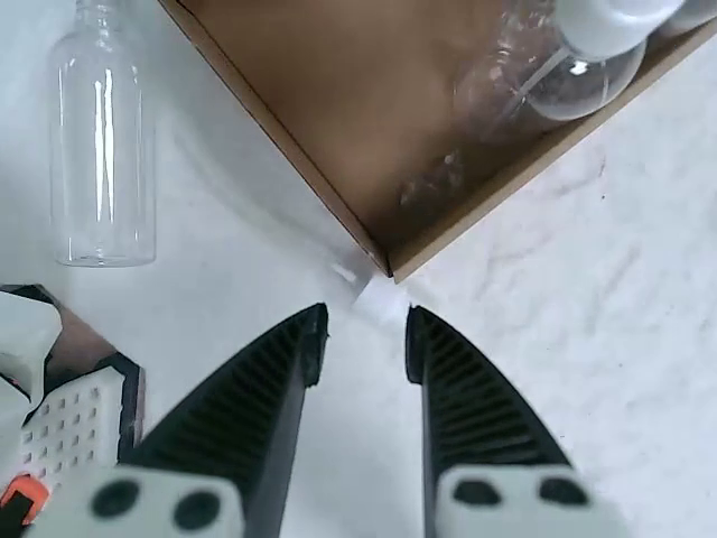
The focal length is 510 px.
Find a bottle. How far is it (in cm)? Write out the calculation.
Pixel: (101, 109)
Edge pixels: (50, 134), (152, 132)
Apparent size = sqrt((152 - 50)^2 + (134 - 132)^2) = 102 px
Physical size: about 5.3 cm
Distance from the camera = focal length * physical size / apparent size = 510 * 5.3 / 102 = 26.5 cm
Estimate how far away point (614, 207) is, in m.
0.237
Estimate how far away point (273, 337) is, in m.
0.122
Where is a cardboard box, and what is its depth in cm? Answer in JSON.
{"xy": [344, 81], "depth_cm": 24.1}
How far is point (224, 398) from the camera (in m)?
0.101
